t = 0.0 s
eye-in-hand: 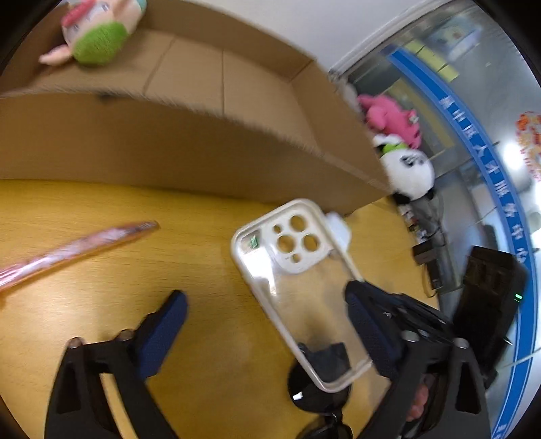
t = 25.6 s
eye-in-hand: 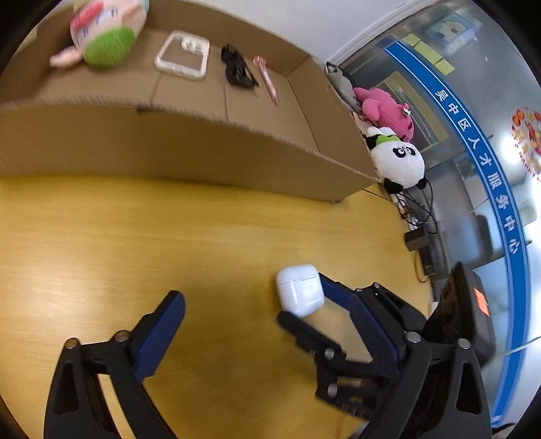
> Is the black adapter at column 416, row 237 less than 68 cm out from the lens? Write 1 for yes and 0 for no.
1
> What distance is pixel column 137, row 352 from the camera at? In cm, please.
5.9 cm.
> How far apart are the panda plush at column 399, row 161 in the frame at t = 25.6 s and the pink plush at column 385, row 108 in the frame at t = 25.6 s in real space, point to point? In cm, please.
27.5 cm.
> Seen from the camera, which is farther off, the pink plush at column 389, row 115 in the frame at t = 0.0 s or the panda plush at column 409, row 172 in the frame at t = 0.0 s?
The pink plush.
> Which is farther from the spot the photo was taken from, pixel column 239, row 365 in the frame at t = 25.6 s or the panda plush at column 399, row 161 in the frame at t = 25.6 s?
The panda plush at column 399, row 161 in the frame at t = 25.6 s.
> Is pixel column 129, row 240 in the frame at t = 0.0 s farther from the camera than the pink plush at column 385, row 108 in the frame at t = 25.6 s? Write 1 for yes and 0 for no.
0
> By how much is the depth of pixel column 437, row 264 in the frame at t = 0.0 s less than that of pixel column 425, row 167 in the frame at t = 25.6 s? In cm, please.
13.2 cm.
